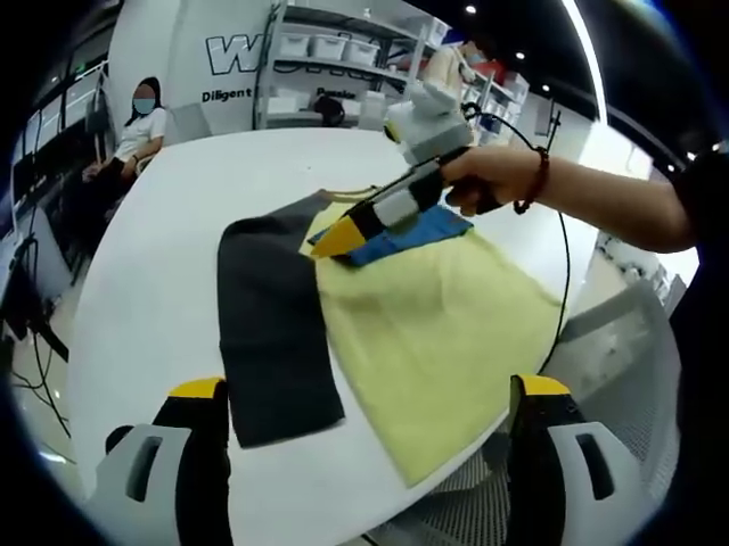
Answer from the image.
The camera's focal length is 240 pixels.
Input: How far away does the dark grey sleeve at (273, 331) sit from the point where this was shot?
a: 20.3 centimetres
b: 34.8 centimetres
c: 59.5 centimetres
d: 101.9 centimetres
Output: a
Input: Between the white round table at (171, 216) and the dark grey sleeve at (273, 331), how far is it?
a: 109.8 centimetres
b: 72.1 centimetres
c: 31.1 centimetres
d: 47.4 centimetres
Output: c
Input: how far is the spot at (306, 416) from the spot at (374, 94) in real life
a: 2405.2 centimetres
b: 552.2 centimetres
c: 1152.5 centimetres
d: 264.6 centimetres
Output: d
